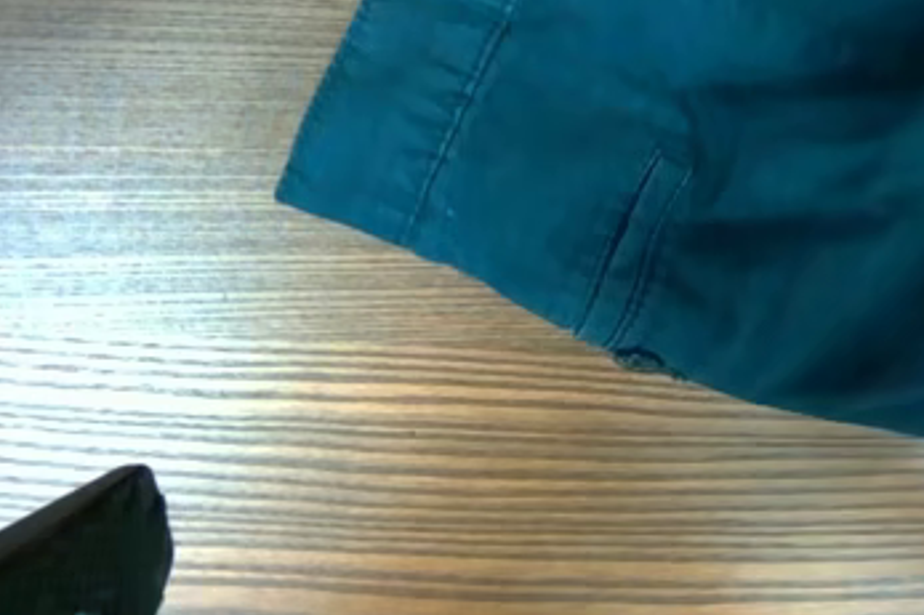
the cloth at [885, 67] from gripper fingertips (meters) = 0.23
